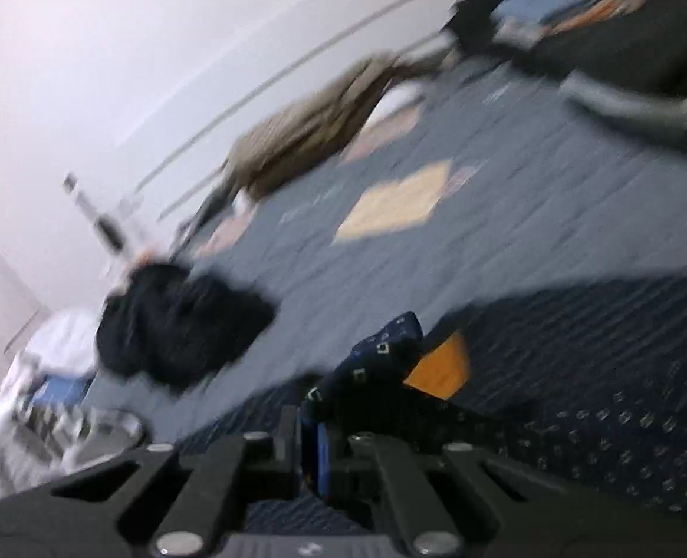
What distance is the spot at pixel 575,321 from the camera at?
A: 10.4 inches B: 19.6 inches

A: 10.4 inches

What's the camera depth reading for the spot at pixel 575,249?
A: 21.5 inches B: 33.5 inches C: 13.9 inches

C: 13.9 inches

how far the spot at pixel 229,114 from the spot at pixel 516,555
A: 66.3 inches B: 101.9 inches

A: 66.3 inches

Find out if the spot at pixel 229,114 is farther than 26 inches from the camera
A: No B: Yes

B: Yes

